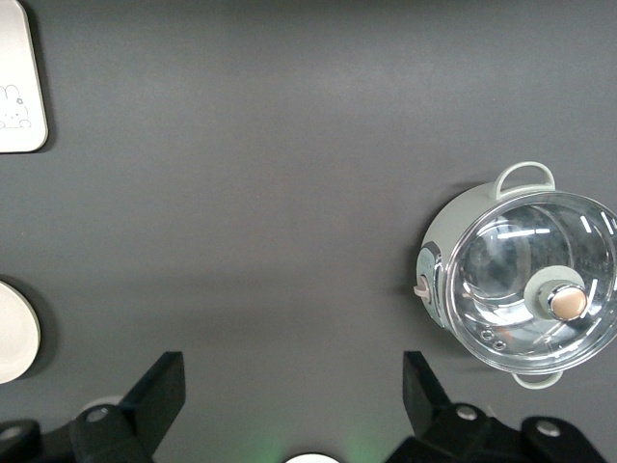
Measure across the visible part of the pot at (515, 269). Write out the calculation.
Actual size ≈ 23.5 cm
Edge pixels: (473, 353), (580, 196)
Size in the image = √((580 − 473)² + (353 − 196)²) = 190 px
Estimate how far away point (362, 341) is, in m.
0.628
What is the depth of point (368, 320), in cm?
62.1
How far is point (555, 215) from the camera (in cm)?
48.6
